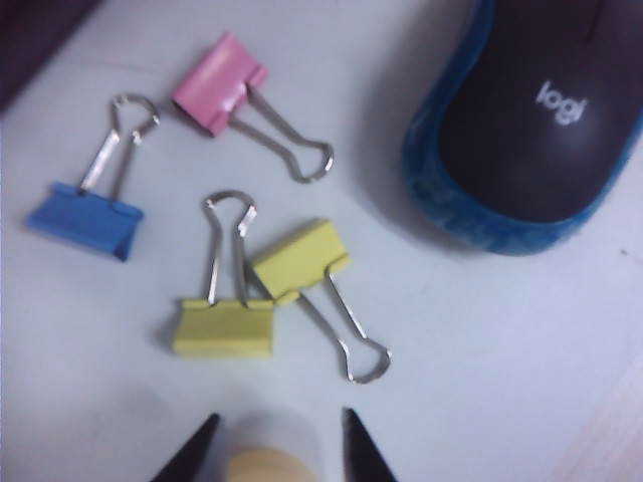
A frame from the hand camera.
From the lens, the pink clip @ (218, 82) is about 13.4 cm away.
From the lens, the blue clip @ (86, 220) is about 12.8 cm away.
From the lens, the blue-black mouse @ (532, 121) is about 10.9 cm away.
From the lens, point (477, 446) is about 13.6 cm away.
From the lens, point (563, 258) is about 14.2 cm away.
